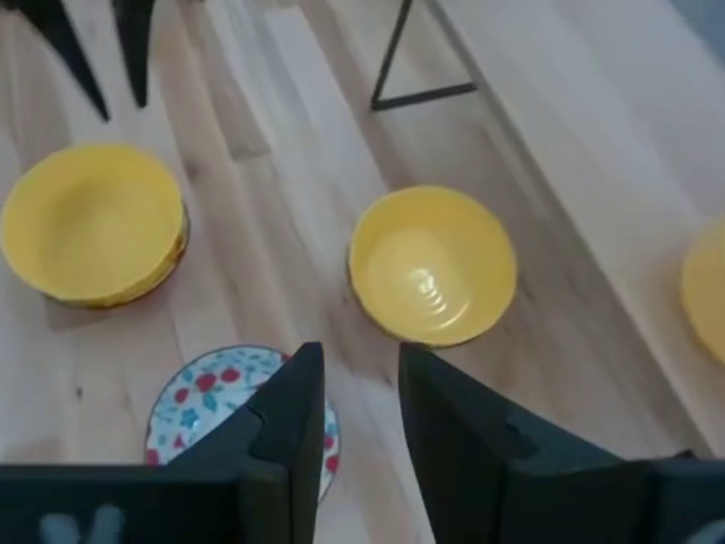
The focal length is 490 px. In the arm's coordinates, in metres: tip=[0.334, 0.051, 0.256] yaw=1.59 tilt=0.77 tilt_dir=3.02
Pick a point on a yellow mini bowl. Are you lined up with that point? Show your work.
Yellow mini bowl: at (92, 216)
Going straight down, the gripper lands at: (280, 443)
Gap right in the picture ≈ -0.152 m
Gap up in the picture ≈ 0.161 m
Picture right, in the arm's axes = (cos(yaw), sin(yaw)) = (cos(1.59), sin(1.59)) = (-0.019, 1.000)
Picture up, in the arm's axes = (-sin(yaw), cos(yaw)) = (-1.000, -0.019)
Move = gap right · picture right + gap up · picture up = -0.152 · (-0.019, 1.000) + 0.161 · (-1.000, -0.019) = (-0.158, -0.155) m
Goal = tip + move = (0.334, 0.051) + (-0.158, -0.155) = (0.176, -0.104) m
Distance to move = √((-0.158)² + (-0.155)²) = 0.221 m
Lined up (within 0.02 m)? 0.221 ≥ 0.02, so no
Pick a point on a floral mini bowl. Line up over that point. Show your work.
Floral mini bowl: at (213, 386)
Going straight down, the gripper lands at: (280, 443)
Gap right in the picture ≈ -0.050 m
Gap up in the picture ≈ 0.036 m
Picture right, in the arm's axes = (cos(yaw), sin(yaw)) = (cos(1.59), sin(1.59)) = (-0.019, 1.000)
Picture up, in the arm's axes = (-sin(yaw), cos(yaw)) = (-1.000, -0.019)
Move = gap right · picture right + gap up · picture up = -0.050 · (-0.019, 1.000) + 0.036 · (-1.000, -0.019) = (-0.035, -0.051) m
Goal = tip + move = (0.334, 0.051) + (-0.035, -0.051) = (0.299, 0.000) m
Distance to move = √((-0.035)² + (-0.051)²) = 0.062 m
Lined up already (within 0.02 m)? 0.062 ≥ 0.02, so no
